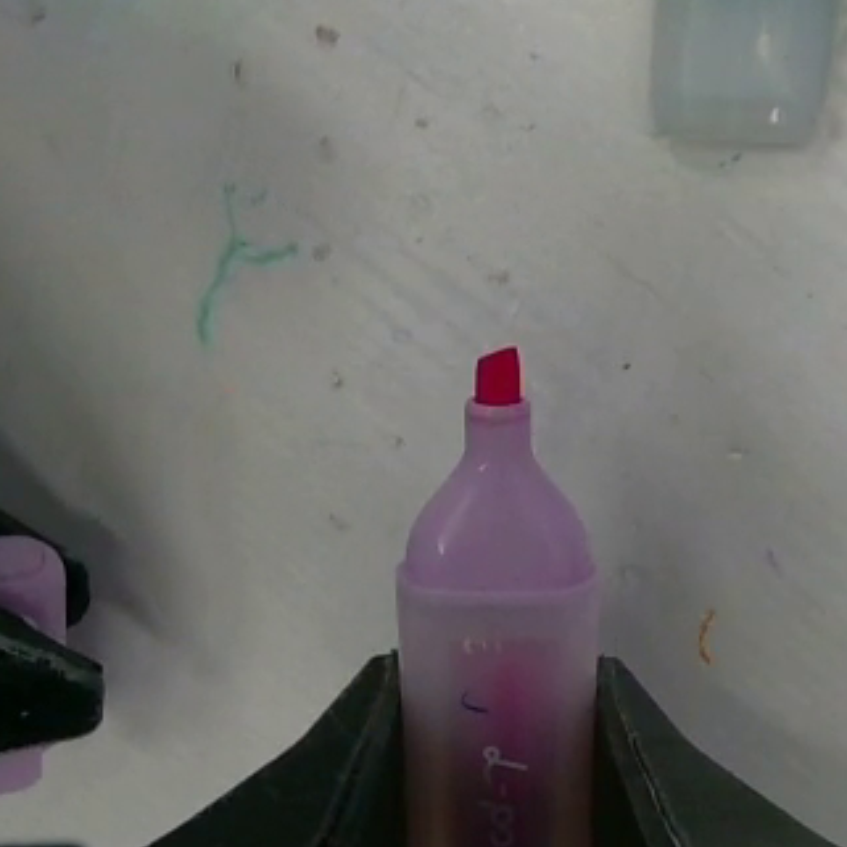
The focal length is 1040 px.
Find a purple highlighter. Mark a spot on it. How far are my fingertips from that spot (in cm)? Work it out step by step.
Where the fingertips would meet: pixel (499, 640), depth ~ 14.9 cm
Purple highlighter: pixel (497, 576), depth ~ 11.2 cm
Ahead = object depth - fingertip depth = 11.2 - 14.9 = -3.7 cm
Right of the fingertips ~ 0.0 cm
Down from the fingertips ~ -1.1 cm
Straight-line distance = sqrt(ahead**2 + right**2 + down**2) = sqrt((-3.7)**2 + 0.0**2 + (-1.1)**2) = 3.9 cm
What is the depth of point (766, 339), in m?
0.151
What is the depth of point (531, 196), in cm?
15.4
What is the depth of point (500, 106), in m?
0.152
